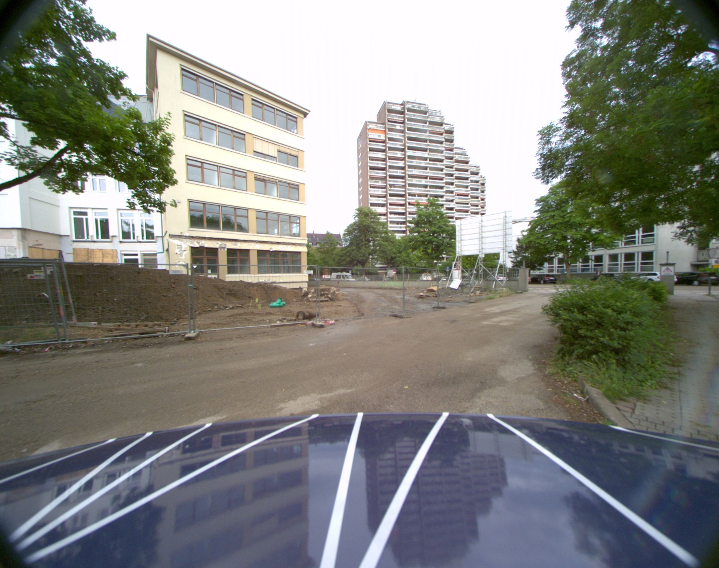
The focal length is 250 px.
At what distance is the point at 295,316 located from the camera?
10612 mm

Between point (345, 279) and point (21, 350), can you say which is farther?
point (345, 279)

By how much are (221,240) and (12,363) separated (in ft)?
68.3

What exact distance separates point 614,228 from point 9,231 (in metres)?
39.3

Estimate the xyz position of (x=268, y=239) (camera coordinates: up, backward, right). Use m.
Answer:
(5.09, -27.01, -9.84)

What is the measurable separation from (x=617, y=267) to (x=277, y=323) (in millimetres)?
49546

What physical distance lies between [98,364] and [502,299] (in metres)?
16.8

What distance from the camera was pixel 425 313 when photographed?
11.0m

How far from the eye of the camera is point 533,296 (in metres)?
15.9

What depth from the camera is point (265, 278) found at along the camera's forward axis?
26.9 metres

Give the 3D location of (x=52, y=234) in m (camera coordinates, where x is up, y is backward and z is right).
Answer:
(4.86, -23.39, -28.56)

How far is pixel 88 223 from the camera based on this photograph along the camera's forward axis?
2726 centimetres

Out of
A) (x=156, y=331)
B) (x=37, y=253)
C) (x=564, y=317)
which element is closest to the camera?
(x=564, y=317)

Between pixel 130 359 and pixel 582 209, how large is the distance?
13.4m

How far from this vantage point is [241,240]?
25247 mm

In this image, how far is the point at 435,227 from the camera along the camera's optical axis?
95.6ft

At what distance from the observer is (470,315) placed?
32.6 ft

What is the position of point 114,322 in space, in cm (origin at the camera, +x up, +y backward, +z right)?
(-124, -891, -869)

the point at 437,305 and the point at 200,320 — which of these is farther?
the point at 437,305

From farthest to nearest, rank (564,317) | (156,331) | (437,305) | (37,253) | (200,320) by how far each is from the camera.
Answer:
(37,253) → (437,305) → (200,320) → (156,331) → (564,317)

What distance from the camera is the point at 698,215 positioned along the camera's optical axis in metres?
9.88

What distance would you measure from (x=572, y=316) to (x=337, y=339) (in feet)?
17.0
